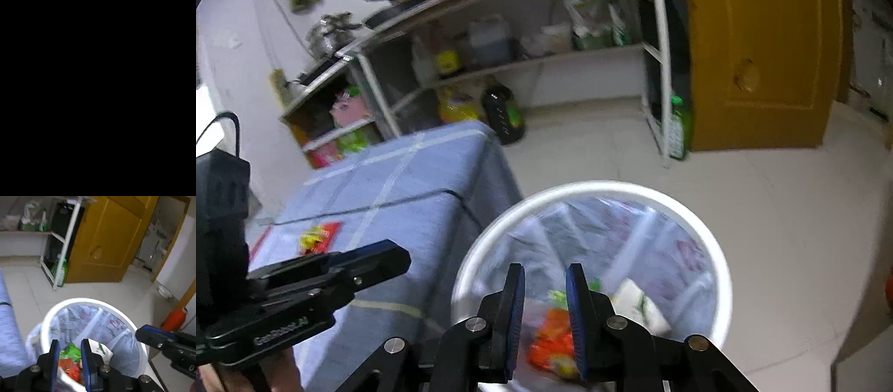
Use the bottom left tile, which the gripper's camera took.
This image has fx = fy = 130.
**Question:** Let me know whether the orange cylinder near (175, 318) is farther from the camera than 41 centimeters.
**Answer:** yes

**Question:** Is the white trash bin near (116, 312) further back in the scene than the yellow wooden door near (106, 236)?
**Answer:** no

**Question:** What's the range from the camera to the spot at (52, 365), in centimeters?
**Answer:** Close to 7 centimeters.

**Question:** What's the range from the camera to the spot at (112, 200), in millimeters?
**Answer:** That's 855 millimeters.

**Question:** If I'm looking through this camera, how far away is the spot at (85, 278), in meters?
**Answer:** Estimated at 1.23 meters.

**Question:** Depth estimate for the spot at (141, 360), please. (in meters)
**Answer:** Close to 0.26 meters.

